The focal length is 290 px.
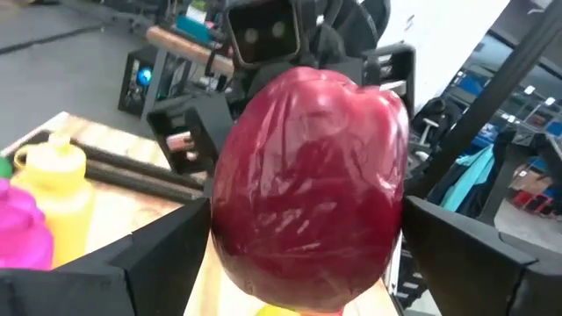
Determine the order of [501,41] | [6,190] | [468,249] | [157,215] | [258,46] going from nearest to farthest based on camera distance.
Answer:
[468,249], [258,46], [6,190], [157,215], [501,41]

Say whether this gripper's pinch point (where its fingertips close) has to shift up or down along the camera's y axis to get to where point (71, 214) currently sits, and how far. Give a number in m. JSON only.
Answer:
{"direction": "down", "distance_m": 0.038}

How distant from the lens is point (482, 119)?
20.76 inches

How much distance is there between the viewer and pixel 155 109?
19.6cm

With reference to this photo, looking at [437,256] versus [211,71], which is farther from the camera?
[211,71]

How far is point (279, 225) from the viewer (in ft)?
0.286

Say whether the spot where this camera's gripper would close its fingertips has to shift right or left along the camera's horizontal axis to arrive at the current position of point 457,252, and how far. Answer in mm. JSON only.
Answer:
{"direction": "right", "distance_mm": 37}

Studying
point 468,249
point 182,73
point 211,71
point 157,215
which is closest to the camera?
point 468,249

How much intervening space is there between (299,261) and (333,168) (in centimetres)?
3.1

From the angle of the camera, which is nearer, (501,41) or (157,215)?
(157,215)

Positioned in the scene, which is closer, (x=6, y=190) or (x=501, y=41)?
(x=6, y=190)

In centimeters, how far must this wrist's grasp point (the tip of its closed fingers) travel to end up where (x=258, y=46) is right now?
12.6

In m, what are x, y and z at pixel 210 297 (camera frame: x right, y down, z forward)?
(-0.111, 0.208, 0.431)

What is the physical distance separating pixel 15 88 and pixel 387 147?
2876 mm

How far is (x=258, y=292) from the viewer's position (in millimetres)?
99

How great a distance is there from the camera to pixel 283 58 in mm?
196

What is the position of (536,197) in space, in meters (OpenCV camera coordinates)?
(3.709, 0.542, 4.097)

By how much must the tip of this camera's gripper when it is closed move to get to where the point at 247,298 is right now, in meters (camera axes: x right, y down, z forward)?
(-0.067, 0.203, 0.345)

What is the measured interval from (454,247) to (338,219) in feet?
0.105

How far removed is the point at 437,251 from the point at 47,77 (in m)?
3.136

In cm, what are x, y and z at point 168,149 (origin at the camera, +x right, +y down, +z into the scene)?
(-8.4, -0.8, 20.8)

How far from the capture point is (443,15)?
4.355 meters

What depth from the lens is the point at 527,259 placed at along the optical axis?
0.061 m

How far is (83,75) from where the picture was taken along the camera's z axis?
266.2 centimetres

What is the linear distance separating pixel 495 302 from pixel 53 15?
16.182 feet

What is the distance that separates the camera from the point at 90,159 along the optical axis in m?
0.550

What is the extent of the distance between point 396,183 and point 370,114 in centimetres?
2.2
